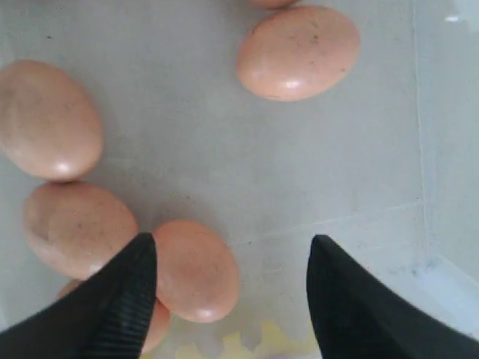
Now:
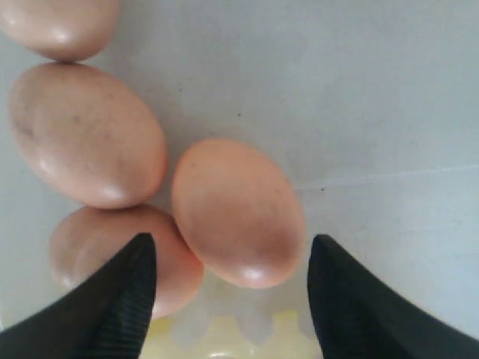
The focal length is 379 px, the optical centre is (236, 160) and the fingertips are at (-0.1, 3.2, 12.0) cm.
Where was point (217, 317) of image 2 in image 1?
[182, 346]
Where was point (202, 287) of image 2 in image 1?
[167, 327]
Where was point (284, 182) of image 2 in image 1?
[222, 247]
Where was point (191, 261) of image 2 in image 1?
[161, 311]
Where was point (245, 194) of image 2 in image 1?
[197, 260]
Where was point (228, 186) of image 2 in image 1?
[185, 255]
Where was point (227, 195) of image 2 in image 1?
[185, 262]
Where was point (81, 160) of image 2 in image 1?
[83, 252]
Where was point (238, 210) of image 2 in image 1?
[193, 271]
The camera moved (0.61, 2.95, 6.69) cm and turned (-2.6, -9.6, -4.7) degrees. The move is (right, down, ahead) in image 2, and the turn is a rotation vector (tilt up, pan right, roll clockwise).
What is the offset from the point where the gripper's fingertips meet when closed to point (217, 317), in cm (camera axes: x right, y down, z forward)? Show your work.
Same point in image 1: (182, 346)
Lens distortion: small, but the point shifts too little to triangulate reliably
Depth ≈ 17.3 cm
Right of the camera = (x − centre x) × depth ÷ focal length = (217 − 236) × 17.3 ÷ 379 = -0.9 cm
Down from the camera = (y − centre y) × depth ÷ focal length = (317 − 160) × 17.3 ÷ 379 = 7.2 cm
From the fingertips = (right, down, depth) − fingertips = (-0.9, 7.2, 17.3) − (-0.1, 3.2, 12.0) = (-0.8, 4.0, 5.3) cm
Between the fingers? no
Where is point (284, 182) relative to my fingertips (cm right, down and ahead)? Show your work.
Same point in image 1: (222, 247)
Lens distortion: small
Corrected for the turn = (222, 247) rotated by (2.6, 9.6, 4.7) degrees = (279, 231)
Parallax in y = 231 − 182 = 49 px
Pixels from centre = 231 − 160 = 71 px
Depth = (focal length × move down − pixels from centre × move ahead) ÷ parallax = (379 × 2.95 − 71 × 6.69) ÷ 49 = (1118.05 − 474.99) ÷ 49 = 643.06 ÷ 49 = 13.1 cm
Right of the camera = (x − centre x) × depth ÷ focal length = (284 − 236) × 13.1 ÷ 379 = 1.7 cm
Down from the camera = (y − centre y) × depth ÷ focal length = (182 − 160) × 13.1 ÷ 379 = 0.8 cm
From the fingertips = (right, down, depth) − fingertips = (1.7, 0.8, 13.1) − (-0.1, 3.2, 12.0) = (1.8, -2.4, 1.1) cm
Between the fingers? no
